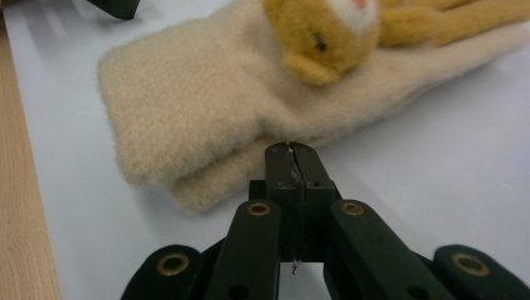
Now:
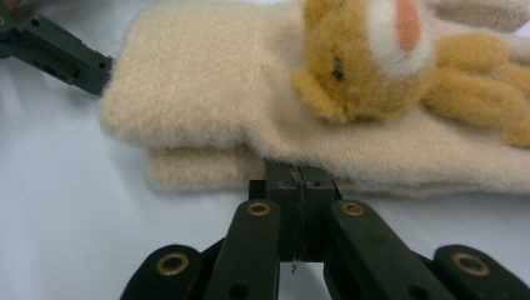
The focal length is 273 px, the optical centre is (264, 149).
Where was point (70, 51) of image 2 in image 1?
moved
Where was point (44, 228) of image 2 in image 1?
[85, 100]
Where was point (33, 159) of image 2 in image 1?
[75, 64]
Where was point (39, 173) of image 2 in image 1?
[79, 71]
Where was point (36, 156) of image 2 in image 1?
[77, 62]
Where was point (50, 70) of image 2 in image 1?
moved
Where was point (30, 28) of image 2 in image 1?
moved
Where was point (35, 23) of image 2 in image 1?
moved
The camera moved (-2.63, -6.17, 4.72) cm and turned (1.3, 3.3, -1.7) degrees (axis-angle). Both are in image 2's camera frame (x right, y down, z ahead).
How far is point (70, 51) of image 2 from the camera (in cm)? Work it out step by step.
Match in image 1: it moved, so can't triangulate
Estimated depth: about 11.7 cm
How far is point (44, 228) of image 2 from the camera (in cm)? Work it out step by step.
Match in image 1: (85, 100)
Lens distortion: small
With the camera's turn undone = (85, 100) rotated by (-1.3, -3.3, 1.7) degrees = (64, 99)
Parallax in y = 99 - 228 = -129 px
Pixels from centre = 99 - 149 = -50 px
Depth = (focal length * move down - pixels from centre * move ahead) / parallax = (273 * (-6.17) - (-50) * 4.72) / (-129) = (-1684.41 - (-236)) / (-129) = -1448.41 / (-129) = 11.2 cm
